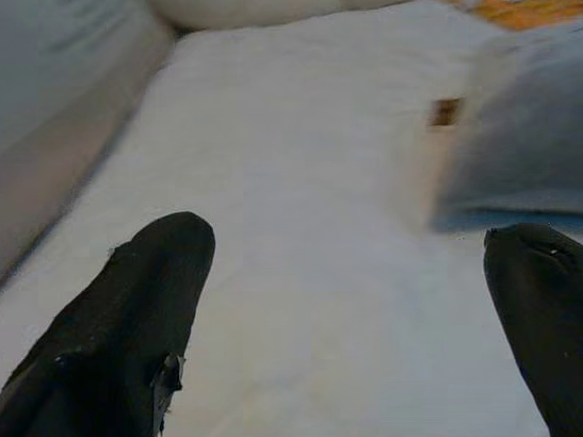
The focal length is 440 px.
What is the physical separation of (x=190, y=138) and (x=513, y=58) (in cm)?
41.4

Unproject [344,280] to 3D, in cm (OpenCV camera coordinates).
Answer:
(4.4, 5.1, 35.3)

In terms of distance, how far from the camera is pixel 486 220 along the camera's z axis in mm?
373

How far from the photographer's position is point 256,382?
0.293 metres

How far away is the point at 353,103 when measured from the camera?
2.064 ft

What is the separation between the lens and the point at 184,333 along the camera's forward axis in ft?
0.281

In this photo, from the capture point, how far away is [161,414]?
0.075m

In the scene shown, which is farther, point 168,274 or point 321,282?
point 321,282

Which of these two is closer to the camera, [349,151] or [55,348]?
[55,348]

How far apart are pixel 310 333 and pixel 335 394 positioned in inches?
1.98

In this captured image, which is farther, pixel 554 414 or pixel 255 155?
pixel 255 155

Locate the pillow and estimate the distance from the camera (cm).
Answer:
[556, 131], 30.7 cm

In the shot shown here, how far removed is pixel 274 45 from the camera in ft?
2.998

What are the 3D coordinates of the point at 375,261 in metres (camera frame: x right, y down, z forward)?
(0.072, 0.036, 0.364)

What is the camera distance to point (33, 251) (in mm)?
442

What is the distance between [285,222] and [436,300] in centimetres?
16.3

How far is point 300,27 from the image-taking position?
99.8 cm

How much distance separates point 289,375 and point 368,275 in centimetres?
10.6
